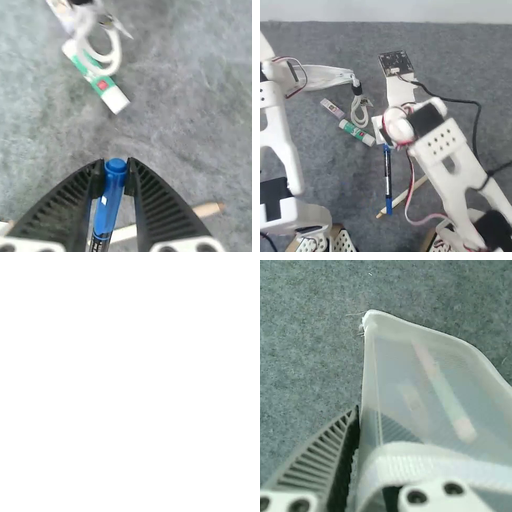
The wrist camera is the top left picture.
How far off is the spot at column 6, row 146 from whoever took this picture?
28.5 cm
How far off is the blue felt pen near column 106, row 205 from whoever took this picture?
12.9 cm
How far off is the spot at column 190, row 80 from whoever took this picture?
25.5 cm
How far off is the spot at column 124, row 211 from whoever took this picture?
25.6 cm
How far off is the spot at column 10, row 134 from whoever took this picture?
28.5 cm
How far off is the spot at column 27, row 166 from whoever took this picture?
28.0 cm
